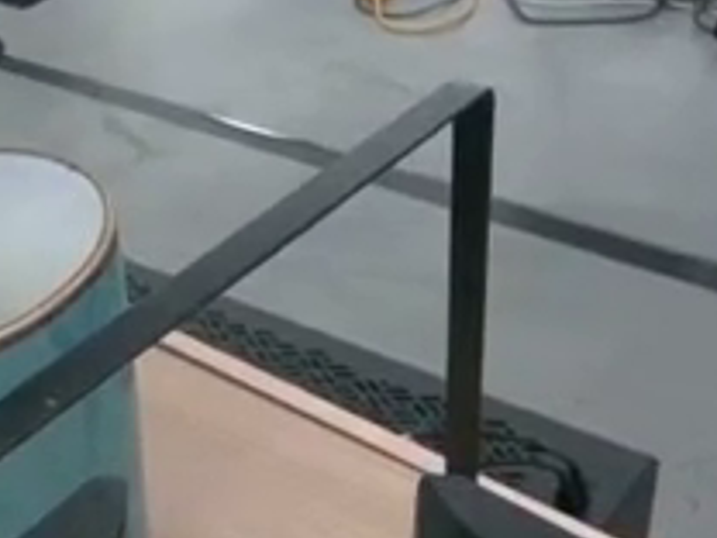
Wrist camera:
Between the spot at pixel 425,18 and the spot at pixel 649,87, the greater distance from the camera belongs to the spot at pixel 425,18.
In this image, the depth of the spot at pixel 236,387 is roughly 40cm.
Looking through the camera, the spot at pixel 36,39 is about 306cm away.
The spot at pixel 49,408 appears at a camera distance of 18cm.
